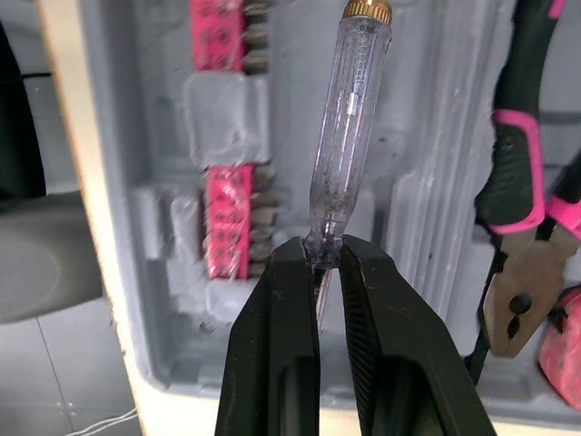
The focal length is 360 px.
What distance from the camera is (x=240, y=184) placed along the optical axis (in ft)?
0.417

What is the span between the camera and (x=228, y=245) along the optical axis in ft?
0.450

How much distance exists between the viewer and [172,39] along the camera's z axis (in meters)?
0.120

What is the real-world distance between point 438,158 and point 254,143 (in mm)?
62

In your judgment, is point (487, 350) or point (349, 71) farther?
point (487, 350)

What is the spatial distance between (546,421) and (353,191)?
0.144 m

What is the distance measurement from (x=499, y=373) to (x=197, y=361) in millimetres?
132

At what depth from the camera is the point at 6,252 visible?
0.782ft

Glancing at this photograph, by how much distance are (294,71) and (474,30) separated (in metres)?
0.056

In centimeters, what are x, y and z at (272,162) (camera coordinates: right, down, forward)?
(-0.8, -2.0, 13.0)

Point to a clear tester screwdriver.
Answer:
[349,117]

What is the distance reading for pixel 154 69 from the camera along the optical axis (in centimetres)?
12.4

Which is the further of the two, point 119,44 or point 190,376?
point 190,376

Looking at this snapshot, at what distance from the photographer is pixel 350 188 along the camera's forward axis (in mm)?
95

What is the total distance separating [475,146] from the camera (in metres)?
0.117

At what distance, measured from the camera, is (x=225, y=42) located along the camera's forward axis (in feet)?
0.365

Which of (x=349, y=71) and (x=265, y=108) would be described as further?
(x=265, y=108)

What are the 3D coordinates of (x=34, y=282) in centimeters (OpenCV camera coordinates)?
(-18.5, 4.7, 25.2)
